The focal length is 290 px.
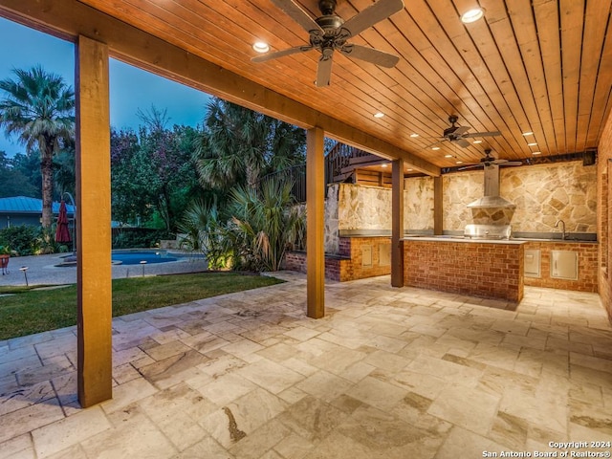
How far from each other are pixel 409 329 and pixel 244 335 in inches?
76.6

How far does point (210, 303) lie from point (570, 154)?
7.68 meters

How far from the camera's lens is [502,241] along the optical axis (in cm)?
500

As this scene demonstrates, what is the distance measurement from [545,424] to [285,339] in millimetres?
2166

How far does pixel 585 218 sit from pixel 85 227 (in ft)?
27.6

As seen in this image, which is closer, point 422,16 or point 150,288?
point 422,16

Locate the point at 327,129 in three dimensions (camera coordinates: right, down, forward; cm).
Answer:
(30, -138, 400)

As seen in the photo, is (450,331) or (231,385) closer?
(231,385)

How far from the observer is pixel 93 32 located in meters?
1.97

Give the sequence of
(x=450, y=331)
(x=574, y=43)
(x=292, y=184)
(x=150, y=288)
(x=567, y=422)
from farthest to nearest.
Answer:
(x=292, y=184) > (x=150, y=288) > (x=450, y=331) > (x=574, y=43) > (x=567, y=422)

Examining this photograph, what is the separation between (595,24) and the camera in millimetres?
2105

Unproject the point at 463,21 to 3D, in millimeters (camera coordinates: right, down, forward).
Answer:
(1136, -1502, 2090)

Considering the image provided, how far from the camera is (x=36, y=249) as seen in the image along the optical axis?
11344mm

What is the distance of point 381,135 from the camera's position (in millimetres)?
4938

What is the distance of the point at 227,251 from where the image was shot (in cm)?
742

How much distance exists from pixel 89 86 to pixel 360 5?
1931 mm

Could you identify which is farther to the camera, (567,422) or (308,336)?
(308,336)

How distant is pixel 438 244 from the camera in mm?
5645

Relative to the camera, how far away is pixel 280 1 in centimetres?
157

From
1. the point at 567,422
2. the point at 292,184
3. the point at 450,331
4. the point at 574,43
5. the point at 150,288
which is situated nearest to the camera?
the point at 567,422

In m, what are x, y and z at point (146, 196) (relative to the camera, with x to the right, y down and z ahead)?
(-7.87, -1.63, 14.30)

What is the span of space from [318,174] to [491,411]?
2.94m

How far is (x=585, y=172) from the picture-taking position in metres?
6.04
